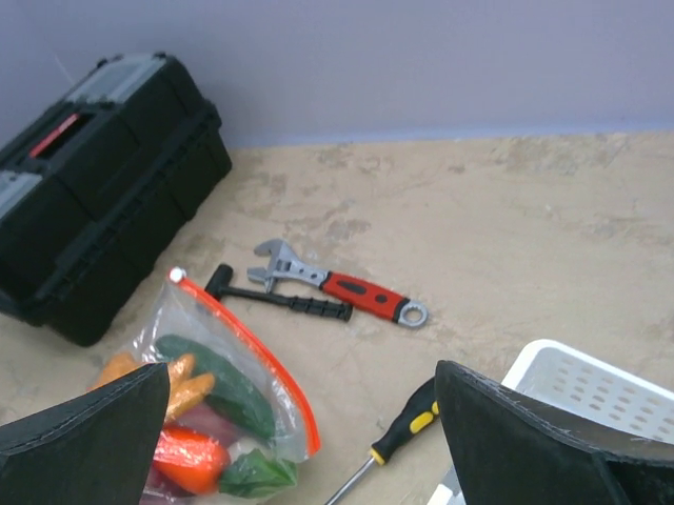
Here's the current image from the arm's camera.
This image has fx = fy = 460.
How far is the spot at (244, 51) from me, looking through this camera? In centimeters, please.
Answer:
70.0 cm, roughly.
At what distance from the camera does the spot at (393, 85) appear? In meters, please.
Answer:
Approximately 0.679 m.
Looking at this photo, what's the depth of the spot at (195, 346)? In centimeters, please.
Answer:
42.5 cm or so.
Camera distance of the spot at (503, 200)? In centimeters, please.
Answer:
59.7 cm.
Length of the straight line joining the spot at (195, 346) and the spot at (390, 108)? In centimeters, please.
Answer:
Straight line: 47.2 cm.
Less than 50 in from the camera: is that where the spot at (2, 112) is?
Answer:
yes
